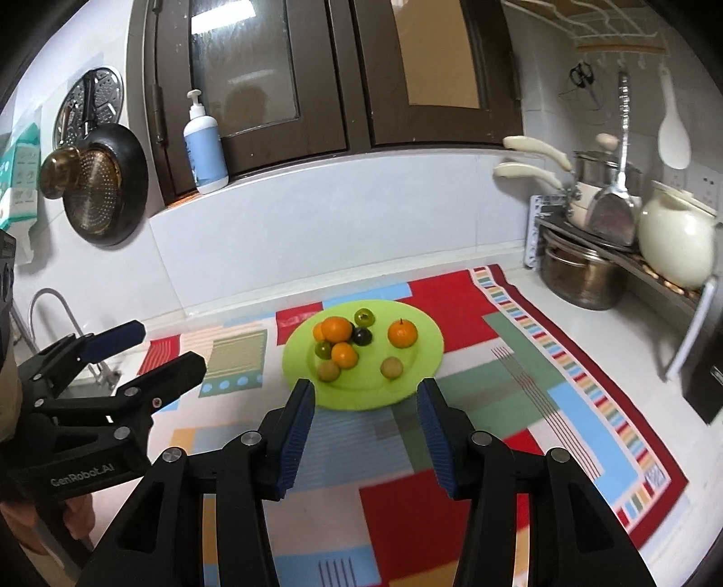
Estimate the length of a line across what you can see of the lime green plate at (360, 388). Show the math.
True size ~ 21.7 cm
Edge pixels: (283, 355), (442, 355)
Apparent size = 442 - 283 = 159 px
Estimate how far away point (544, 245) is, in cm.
48.9
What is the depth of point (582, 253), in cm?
35.5
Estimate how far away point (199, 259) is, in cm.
42.0
